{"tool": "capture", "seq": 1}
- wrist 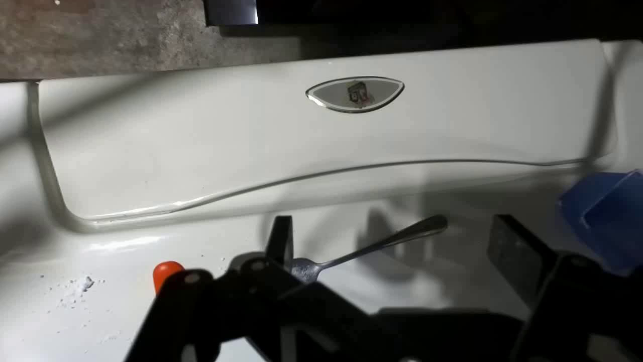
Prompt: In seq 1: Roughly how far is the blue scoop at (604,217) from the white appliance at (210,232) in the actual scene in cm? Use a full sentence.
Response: The segment joining the blue scoop at (604,217) and the white appliance at (210,232) has a length of 37.1 cm.

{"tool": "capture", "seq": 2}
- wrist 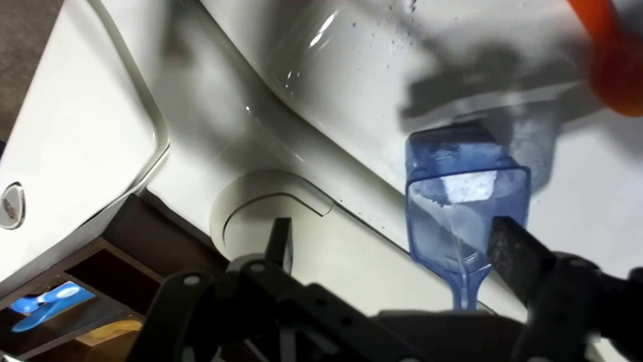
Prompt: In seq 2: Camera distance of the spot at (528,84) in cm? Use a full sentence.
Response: The distance from the camera to the spot at (528,84) is 22.5 cm.

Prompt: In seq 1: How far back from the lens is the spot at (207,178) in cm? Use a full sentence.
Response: The estimated depth of the spot at (207,178) from the camera is 32.3 cm.

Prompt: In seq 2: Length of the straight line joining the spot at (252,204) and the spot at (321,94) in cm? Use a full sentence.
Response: The distance separating the spot at (252,204) and the spot at (321,94) is roughly 10.6 cm.

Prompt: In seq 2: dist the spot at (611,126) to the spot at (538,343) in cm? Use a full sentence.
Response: From the spot at (611,126) to the spot at (538,343) it is 22.9 cm.

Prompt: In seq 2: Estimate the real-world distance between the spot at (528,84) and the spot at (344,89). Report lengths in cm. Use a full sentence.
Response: The spot at (528,84) and the spot at (344,89) sit about 11.2 cm from each other.

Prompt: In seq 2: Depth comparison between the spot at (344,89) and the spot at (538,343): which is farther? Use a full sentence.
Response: For the spot at (344,89) versus the spot at (538,343), the deeper object is the spot at (344,89).

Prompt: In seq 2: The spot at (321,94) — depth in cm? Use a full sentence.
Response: Relative to the camera, the spot at (321,94) sits at a depth of 23.9 cm.

